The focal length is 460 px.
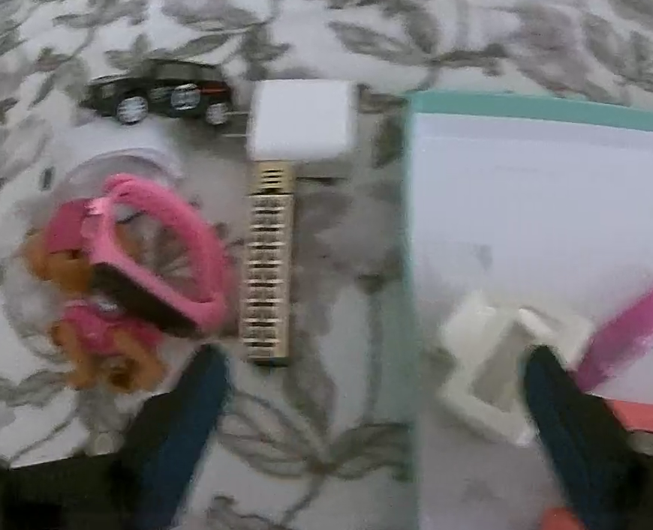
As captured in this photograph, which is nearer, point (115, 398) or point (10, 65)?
point (115, 398)

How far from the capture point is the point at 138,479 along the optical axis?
0.07m

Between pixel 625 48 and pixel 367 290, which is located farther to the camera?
pixel 625 48

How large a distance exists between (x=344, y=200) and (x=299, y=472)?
0.11 m

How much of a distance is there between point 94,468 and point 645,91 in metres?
0.31

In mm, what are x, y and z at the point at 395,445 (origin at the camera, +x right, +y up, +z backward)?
(25, -69, -164)

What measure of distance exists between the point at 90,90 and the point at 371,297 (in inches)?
5.66

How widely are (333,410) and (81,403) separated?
10.8cm

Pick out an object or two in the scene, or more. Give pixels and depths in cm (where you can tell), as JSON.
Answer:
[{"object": "white cube", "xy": [302, 128], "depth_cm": 18.3}, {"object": "toy car", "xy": [164, 97], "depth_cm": 17.5}, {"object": "gold strip", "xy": [268, 270], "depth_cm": 16.9}, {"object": "white brush", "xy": [493, 375], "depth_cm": 14.5}, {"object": "pink band", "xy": [156, 256]}]

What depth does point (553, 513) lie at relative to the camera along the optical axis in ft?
0.46

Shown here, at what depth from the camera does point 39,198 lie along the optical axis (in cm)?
20.7

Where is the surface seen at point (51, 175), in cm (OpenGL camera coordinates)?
(-11.6, 3.5, -16.6)

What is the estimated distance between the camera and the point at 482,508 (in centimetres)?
15.1

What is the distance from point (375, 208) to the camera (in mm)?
197

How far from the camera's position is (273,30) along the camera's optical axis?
235 millimetres

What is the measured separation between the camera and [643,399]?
0.16 metres

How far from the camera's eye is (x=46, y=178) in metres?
0.17

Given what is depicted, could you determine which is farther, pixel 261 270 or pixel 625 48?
pixel 625 48
